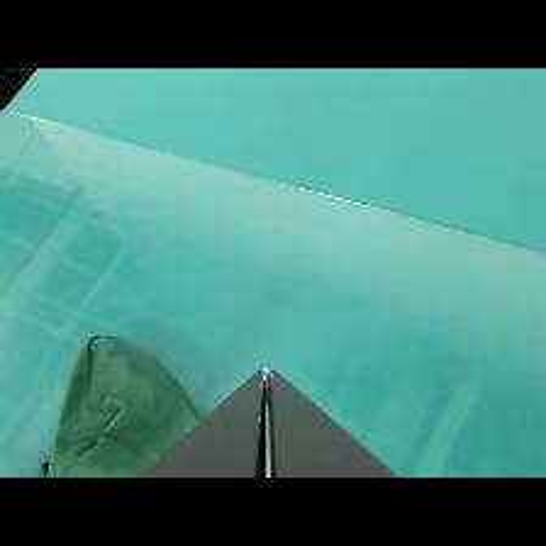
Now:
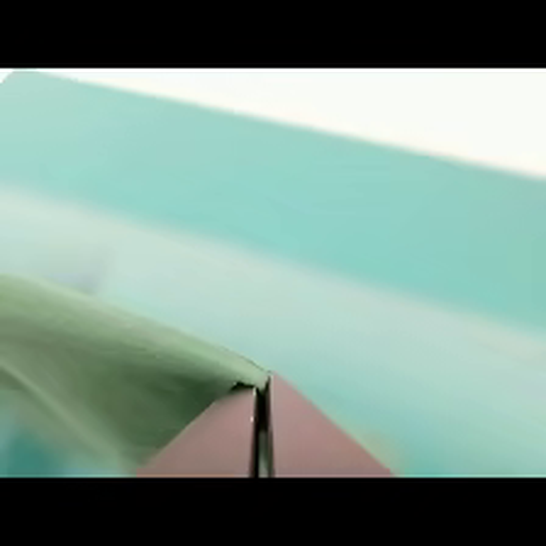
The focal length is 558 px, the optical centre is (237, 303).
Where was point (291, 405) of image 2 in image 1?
on the gripper
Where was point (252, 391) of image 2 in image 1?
on the gripper
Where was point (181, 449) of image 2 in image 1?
on the gripper
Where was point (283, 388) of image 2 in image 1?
on the gripper
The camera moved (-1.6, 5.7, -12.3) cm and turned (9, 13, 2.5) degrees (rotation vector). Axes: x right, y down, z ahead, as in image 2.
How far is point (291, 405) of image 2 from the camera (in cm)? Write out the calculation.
Same point in image 1: it moves with the camera, so can't triangulate
Depth by eye ≈ 13.9 cm
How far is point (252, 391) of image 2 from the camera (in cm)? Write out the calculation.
Same point in image 1: it moves with the camera, so can't triangulate
Depth by eye ≈ 14.8 cm
